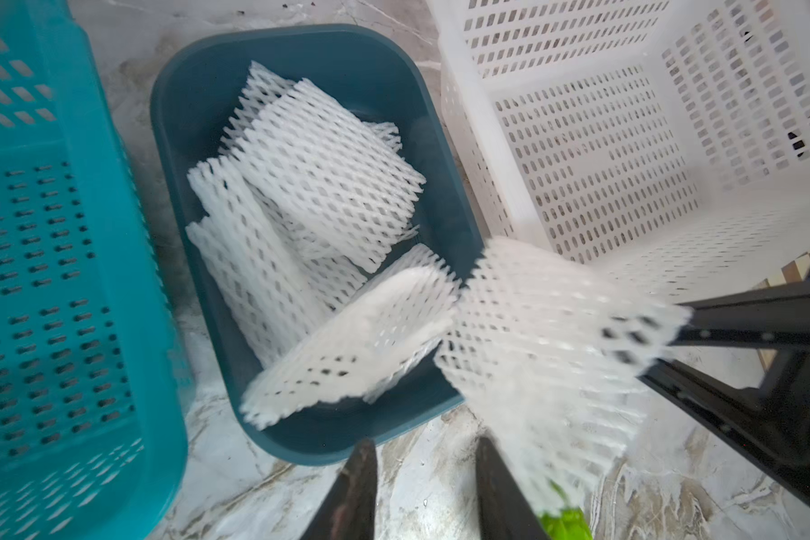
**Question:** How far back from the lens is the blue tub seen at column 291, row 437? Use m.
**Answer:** 0.170 meters

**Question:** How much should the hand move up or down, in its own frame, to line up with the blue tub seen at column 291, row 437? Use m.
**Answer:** 0.061 meters down

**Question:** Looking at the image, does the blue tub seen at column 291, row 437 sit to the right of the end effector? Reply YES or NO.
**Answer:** NO

